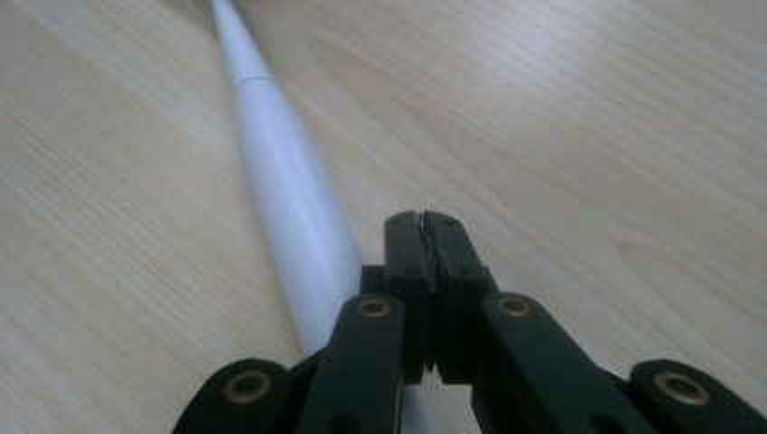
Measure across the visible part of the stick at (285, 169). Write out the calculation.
Physical span: about 2.5 cm
Edge pixels: (249, 181), (318, 159)
Span in pixels = sqrt((318 - 249)^2 + (181 - 159)^2) = 72 px
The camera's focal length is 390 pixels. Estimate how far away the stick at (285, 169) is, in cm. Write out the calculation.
Depth = focal length * physical span / span in pixels = 390 * 2.5 / 72 = 13.5 cm
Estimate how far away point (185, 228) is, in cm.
13.2
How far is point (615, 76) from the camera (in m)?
0.18
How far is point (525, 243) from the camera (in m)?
0.14
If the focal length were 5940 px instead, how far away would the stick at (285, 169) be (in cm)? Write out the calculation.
Depth = focal length * physical span / span in pixels = 5940 * 2.5 / 72 = 206.2 cm
